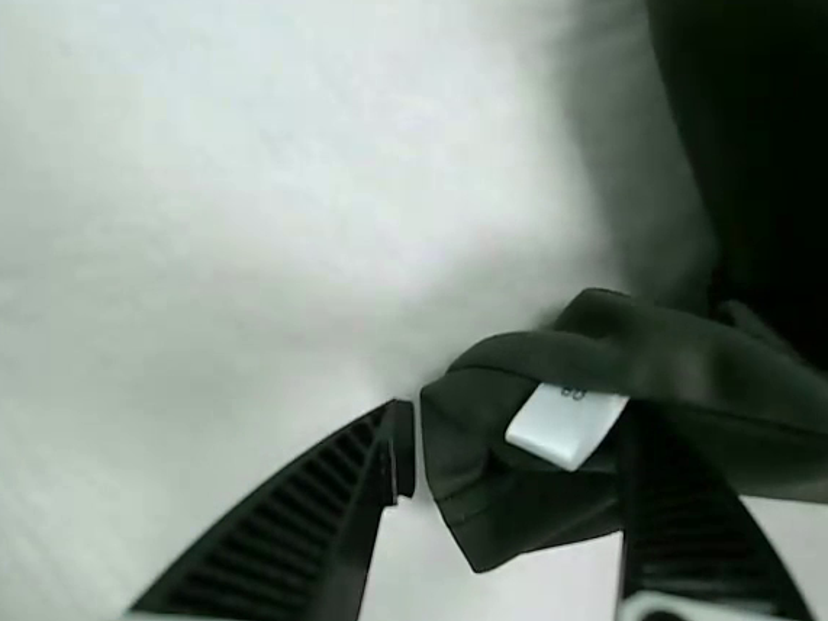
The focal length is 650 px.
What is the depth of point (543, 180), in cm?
13.7
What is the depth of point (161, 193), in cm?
14.0
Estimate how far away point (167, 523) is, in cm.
17.2
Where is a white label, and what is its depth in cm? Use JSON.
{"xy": [564, 421], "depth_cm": 11.6}
